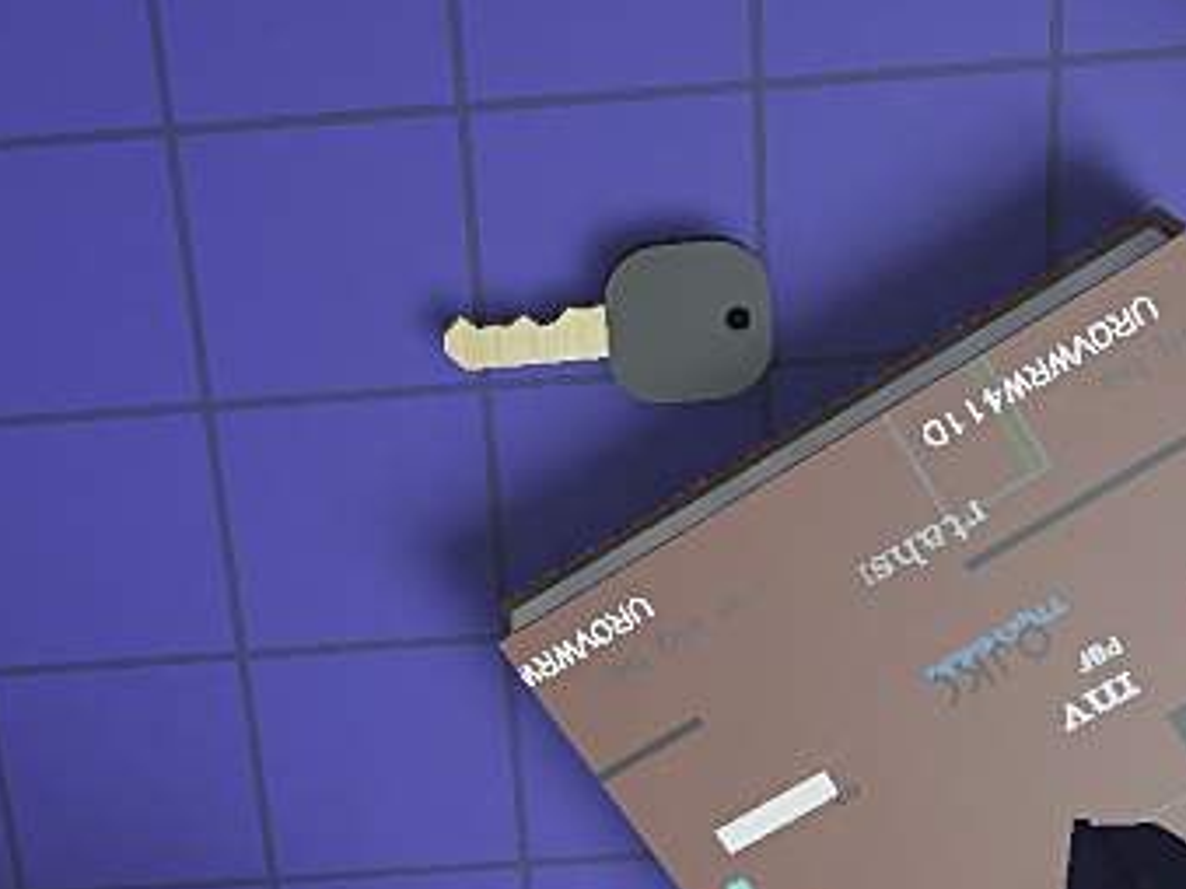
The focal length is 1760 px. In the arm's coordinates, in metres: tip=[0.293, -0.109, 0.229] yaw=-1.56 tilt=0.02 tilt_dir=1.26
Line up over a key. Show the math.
Key: pixel (648, 323)
Where the gripper would land: (413, 292)
Gap right in the picture ≈ 0.036 m
Gap up in the picture ≈ -0.004 m
Picture right, in the arm's axes = (cos(yaw), sin(yaw)) = (cos(-1.56), sin(-1.56)) = (0.011, -1.000)
Picture up, in the arm's axes = (-sin(yaw), cos(yaw)) = (1.000, 0.011)
Move = gap right × picture right + gap up × picture up = 0.036 × (0.011, -1.000) + (-0.004) × (1.000, 0.011) = (-0.004, -0.036) m
New position = tip + move = (0.293, -0.109) + (-0.004, -0.036) = (0.289, -0.145) m
Distance to move = √((-0.004)² + (-0.036)²) = 0.036 m
Lined up to begin with (within 0.02 m)? 0.036 ≥ 0.02, so no
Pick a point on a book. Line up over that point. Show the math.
Book: pixel (1016, 680)
Where the gripper would land: (413, 292)
Gap right in the picture ≈ 0.094 m
Gap up in the picture ≈ -0.061 m
Picture right, in the arm's axes = (cos(yaw), sin(yaw)) = (cos(-1.56), sin(-1.56)) = (0.011, -1.000)
Picture up, in the arm's axes = (-sin(yaw), cos(yaw)) = (1.000, 0.011)
Move = gap right × picture right + gap up × picture up = 0.094 × (0.011, -1.000) + (-0.061) × (1.000, 0.011) = (-0.060, -0.095) m
New position = tip + move = (0.293, -0.109) + (-0.060, -0.095) = (0.233, -0.204) m
Distance to move = √((-0.060)² + (-0.095)²) = 0.112 m
Lined up to begin with (within 0.02 m)? 0.112 ≥ 0.02, so no
